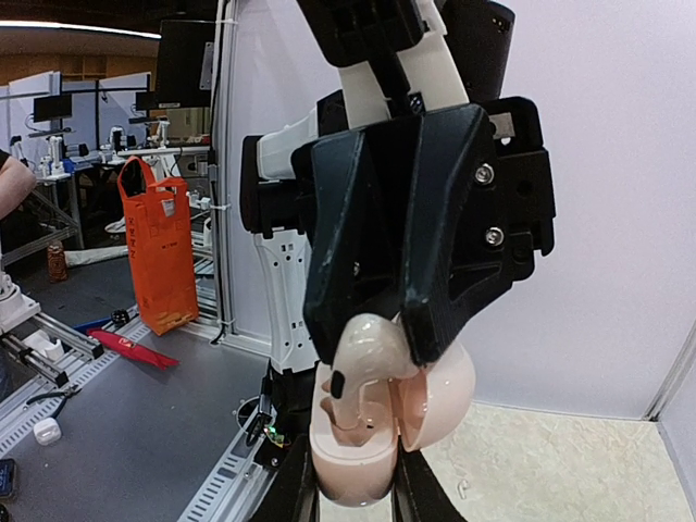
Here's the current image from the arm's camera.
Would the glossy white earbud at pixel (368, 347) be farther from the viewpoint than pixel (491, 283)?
no
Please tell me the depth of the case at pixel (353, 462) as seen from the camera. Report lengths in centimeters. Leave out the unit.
7.0
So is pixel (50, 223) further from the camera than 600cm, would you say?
no
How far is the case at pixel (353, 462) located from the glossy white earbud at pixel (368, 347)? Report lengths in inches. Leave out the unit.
1.1
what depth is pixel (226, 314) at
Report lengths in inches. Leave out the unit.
31.1
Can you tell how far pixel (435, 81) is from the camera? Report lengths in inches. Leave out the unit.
5.0
